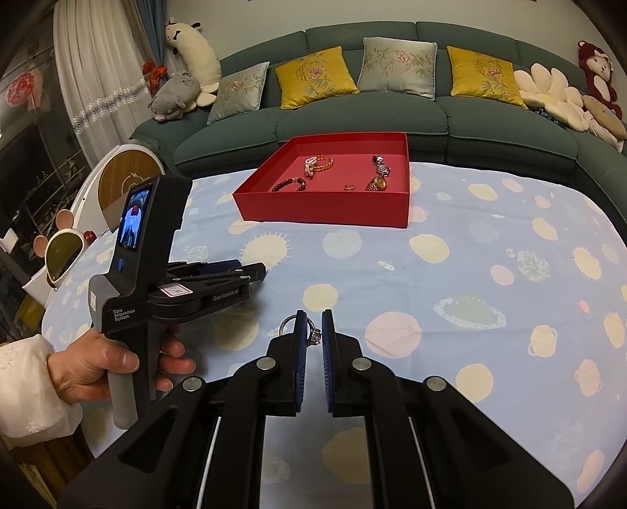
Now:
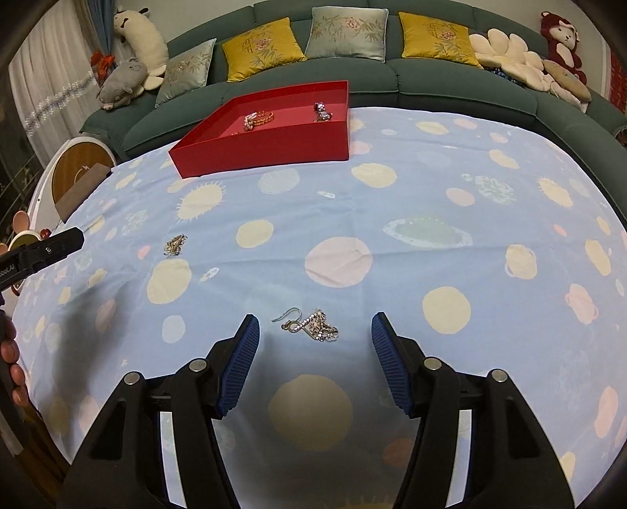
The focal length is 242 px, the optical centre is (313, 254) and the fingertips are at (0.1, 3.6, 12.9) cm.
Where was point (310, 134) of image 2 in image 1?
[374, 201]
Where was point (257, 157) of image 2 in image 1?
[321, 214]
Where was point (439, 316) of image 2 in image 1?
[467, 387]
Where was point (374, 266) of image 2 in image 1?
[422, 342]
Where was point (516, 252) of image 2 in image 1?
[540, 332]
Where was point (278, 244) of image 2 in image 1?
[342, 312]
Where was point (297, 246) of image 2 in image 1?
[359, 317]
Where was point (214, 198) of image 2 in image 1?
[279, 251]
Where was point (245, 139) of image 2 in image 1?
[310, 197]
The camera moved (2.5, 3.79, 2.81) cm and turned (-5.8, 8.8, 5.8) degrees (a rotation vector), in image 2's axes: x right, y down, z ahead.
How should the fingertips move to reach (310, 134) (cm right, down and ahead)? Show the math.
In image 1: (374, 201)
Lens distortion: too large to triangulate
Depth by eye ≈ 23.7 cm
Right of the camera ≈ -0.4 cm
Down from the camera ≈ -12.9 cm
From the fingertips = (right, down, depth) − fingertips = (-0.4, -12.9, 23.7) − (0.1, 3.6, 12.9) = (-0.5, -16.5, 10.8) cm
Between the fingers? no
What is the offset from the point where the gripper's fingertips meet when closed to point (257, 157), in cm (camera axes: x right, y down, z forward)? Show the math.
In image 1: (321, 214)
Lens distortion: too large to triangulate
Depth by eye ≈ 26.9 cm
Right of the camera ≈ -6.7 cm
Down from the camera ≈ -11.7 cm
From the fingertips = (right, down, depth) − fingertips = (-6.7, -11.7, 26.9) − (0.1, 3.6, 12.9) = (-6.8, -15.3, 14.0) cm
Between the fingers? no
